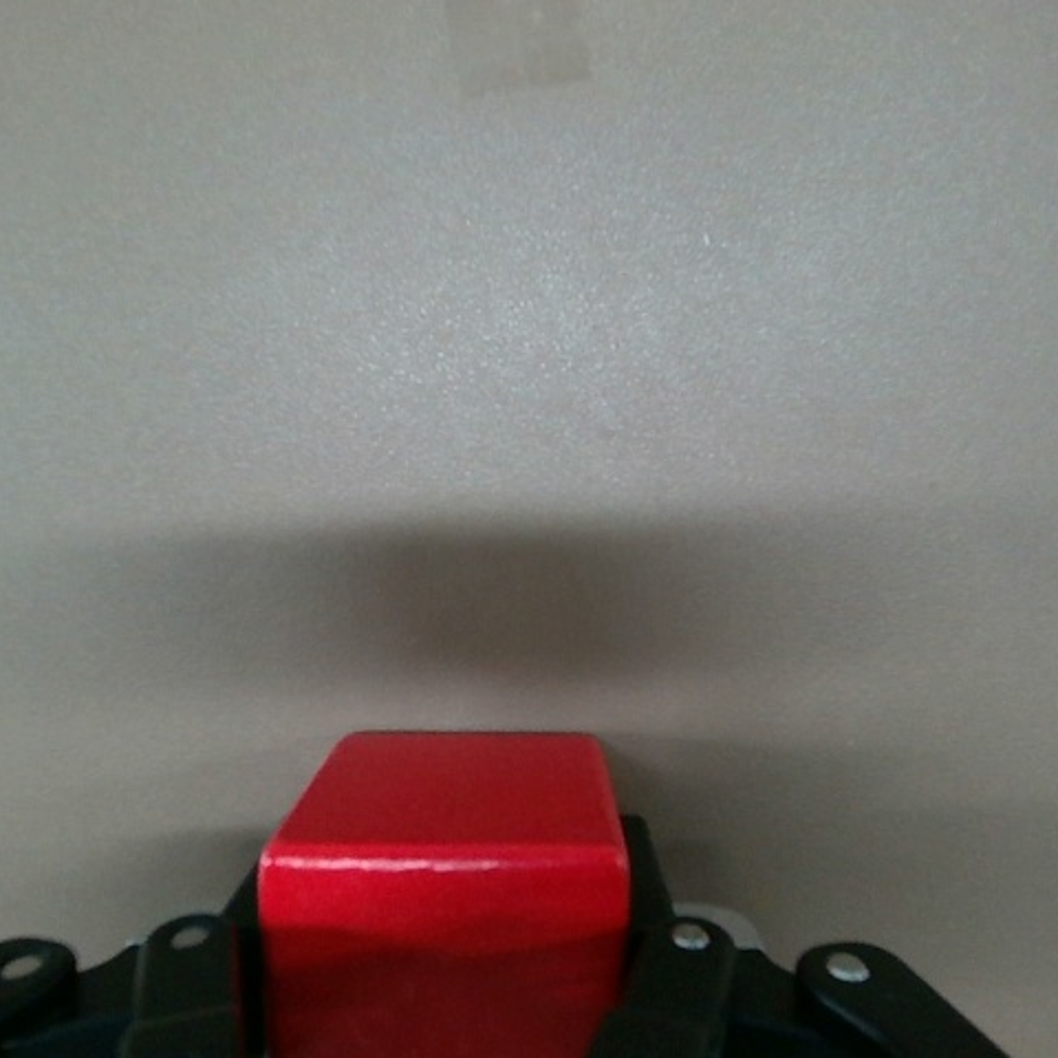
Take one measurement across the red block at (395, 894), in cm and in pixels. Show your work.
Real size ~ 4.8 cm
Edge pixels: (261, 894), (627, 894)
Apparent size = 627 - 261 = 366 px
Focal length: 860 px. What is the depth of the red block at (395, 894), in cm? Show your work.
Depth = focal length * real size / apparent size = 860 * 4.8 / 366 = 11.3 cm
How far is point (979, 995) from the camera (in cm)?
15.8
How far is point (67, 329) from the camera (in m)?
0.150
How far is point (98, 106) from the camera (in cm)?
14.6
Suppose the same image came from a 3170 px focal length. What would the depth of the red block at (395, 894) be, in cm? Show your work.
Depth = focal length * real size / apparent size = 3170 * 4.8 / 366 = 41.6 cm
